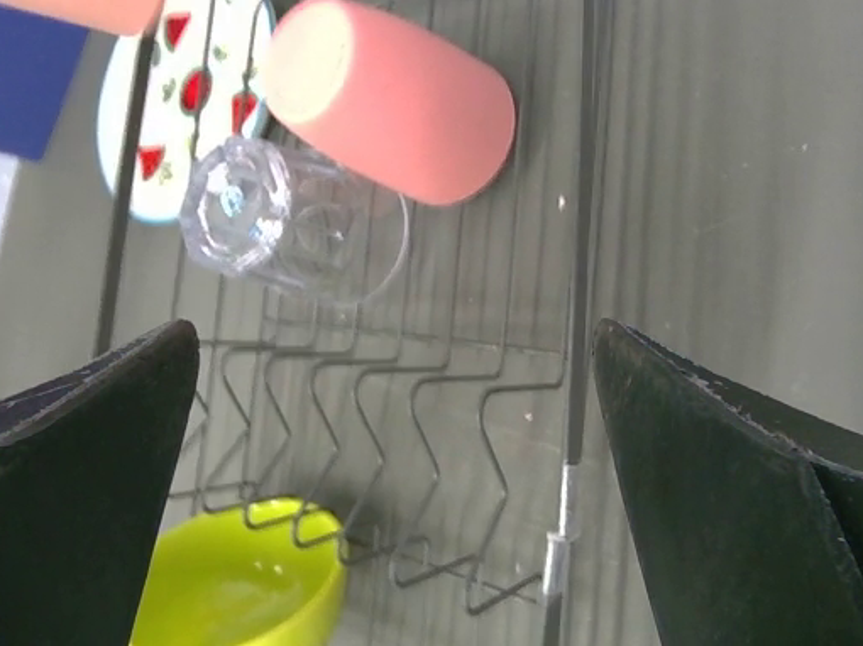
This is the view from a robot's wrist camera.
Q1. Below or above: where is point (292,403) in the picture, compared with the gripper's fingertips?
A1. Below

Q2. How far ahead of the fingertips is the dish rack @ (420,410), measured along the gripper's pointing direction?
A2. 8.2 centimeters

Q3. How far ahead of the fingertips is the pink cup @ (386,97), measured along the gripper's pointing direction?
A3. 13.8 centimeters

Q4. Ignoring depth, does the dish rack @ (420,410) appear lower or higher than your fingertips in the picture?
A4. Lower

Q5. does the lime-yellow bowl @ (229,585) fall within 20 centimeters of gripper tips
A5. No

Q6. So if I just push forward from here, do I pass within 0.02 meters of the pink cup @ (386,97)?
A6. No

